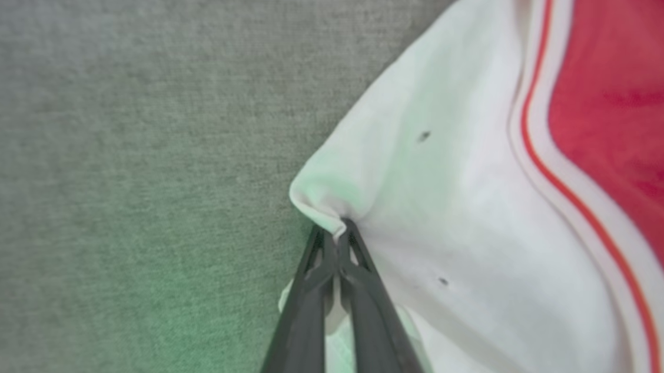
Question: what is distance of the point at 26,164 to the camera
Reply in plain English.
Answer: Maybe 7.3 centimetres.

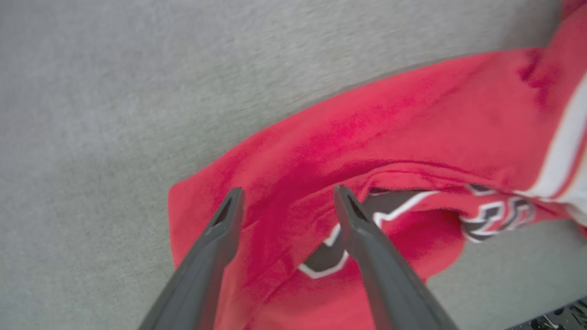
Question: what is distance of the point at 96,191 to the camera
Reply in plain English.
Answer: Maybe 14.2 centimetres.

